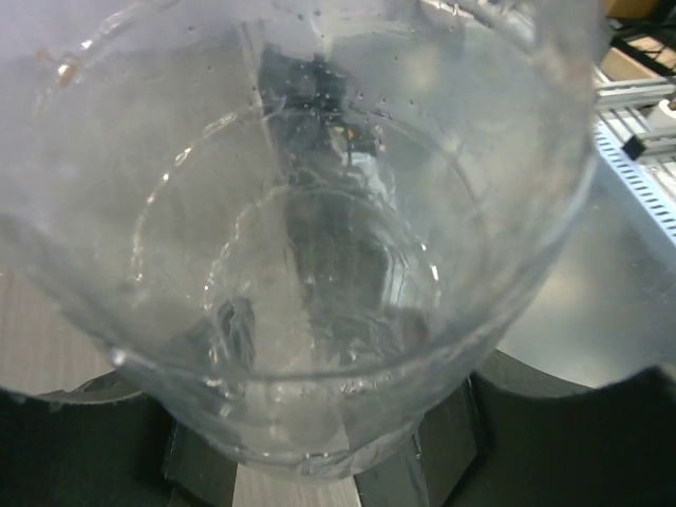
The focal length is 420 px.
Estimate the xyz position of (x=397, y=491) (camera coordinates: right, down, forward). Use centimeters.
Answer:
(4.8, 19.4, 33.8)

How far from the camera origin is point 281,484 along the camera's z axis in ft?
1.096

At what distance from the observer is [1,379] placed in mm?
355

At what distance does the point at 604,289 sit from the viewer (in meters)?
0.462

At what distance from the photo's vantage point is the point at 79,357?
371 millimetres

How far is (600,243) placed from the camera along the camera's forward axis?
50.1 cm

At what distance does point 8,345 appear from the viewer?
370mm

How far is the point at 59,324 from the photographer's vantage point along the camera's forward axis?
385 mm

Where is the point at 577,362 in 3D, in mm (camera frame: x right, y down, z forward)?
(238, 107, 411)

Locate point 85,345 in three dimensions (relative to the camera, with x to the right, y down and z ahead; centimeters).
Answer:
(-23.3, 8.3, 37.7)

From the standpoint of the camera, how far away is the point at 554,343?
16.60 inches

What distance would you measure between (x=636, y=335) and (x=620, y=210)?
0.597 ft

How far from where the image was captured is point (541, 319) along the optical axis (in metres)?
0.436
